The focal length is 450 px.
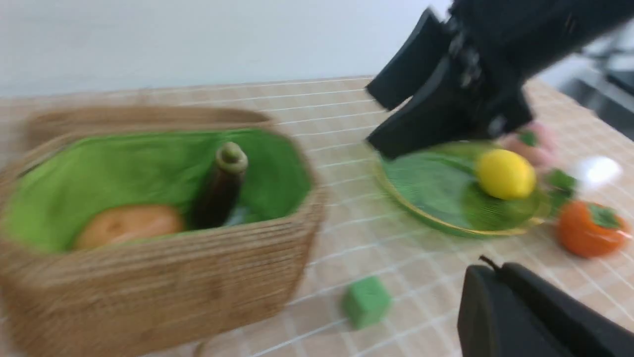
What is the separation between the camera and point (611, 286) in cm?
55.5

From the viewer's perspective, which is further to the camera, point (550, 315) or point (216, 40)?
point (216, 40)

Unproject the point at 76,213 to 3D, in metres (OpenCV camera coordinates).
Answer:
(-0.231, 0.028, 0.425)

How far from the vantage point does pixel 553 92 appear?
101.8 centimetres

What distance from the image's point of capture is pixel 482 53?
0.252 meters

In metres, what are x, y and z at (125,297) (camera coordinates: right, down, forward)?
(-0.144, 0.084, 0.332)

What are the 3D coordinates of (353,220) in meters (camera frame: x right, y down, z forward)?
(0.042, 0.048, 0.573)

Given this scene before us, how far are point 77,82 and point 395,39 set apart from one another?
59.3cm

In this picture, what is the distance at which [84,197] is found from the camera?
43.2cm

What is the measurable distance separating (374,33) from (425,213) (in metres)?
0.464

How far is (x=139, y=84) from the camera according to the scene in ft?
2.367

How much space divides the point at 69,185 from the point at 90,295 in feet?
0.480

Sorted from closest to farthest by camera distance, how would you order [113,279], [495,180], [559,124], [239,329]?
1. [113,279]
2. [239,329]
3. [495,180]
4. [559,124]

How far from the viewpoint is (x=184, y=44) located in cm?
71.4

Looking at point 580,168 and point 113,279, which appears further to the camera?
point 580,168

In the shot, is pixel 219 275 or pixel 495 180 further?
pixel 495 180

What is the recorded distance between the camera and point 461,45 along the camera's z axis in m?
0.261

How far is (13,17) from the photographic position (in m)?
0.572

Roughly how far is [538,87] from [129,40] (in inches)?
34.10

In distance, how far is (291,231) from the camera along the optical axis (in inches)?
14.90

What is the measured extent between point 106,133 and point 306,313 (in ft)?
0.858

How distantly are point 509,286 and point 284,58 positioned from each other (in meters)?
0.772

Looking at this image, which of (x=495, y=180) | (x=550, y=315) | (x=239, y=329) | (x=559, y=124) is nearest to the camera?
(x=550, y=315)
